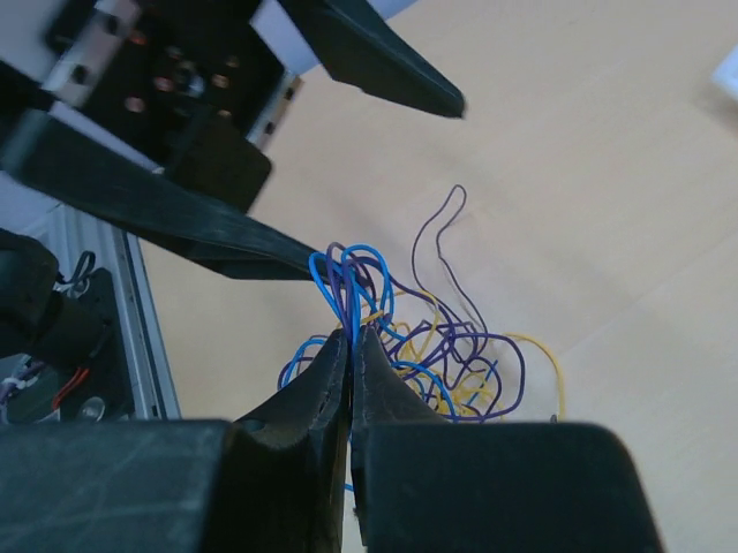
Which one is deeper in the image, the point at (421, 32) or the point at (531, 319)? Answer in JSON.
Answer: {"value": "point at (421, 32)"}
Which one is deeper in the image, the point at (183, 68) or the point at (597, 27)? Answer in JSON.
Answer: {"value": "point at (597, 27)"}
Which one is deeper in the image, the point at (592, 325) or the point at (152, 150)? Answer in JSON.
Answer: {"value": "point at (592, 325)"}
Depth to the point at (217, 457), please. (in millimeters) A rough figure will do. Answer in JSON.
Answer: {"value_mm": 32}
